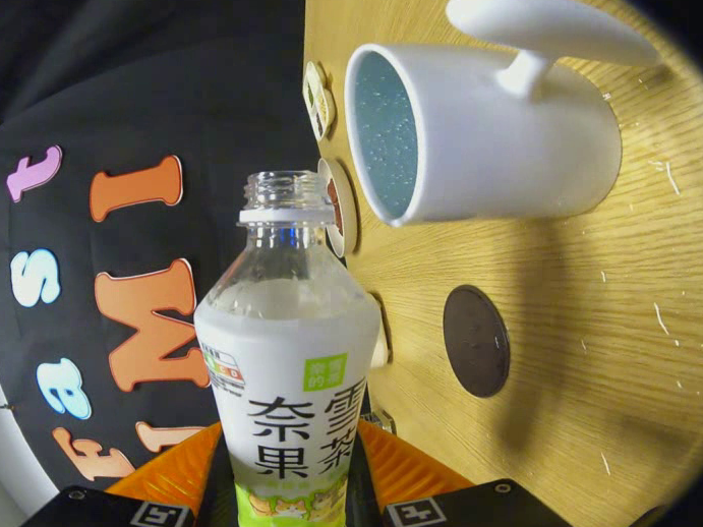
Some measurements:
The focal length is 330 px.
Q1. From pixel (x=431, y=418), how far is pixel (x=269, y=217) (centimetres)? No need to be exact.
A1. ~34 centimeters

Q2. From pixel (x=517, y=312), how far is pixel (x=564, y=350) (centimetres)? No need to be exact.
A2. ~5 centimeters

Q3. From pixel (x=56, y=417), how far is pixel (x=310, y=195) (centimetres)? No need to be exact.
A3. ~122 centimeters

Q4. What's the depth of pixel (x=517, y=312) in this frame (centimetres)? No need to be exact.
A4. It's roughly 19 centimeters from the lens.

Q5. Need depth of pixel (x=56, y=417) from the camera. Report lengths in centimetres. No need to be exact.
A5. Close to 64 centimeters.

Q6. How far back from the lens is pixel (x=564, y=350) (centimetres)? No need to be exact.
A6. It's roughly 14 centimeters from the lens.

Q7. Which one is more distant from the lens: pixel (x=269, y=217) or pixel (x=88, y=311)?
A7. Pixel (x=88, y=311), I'd say.

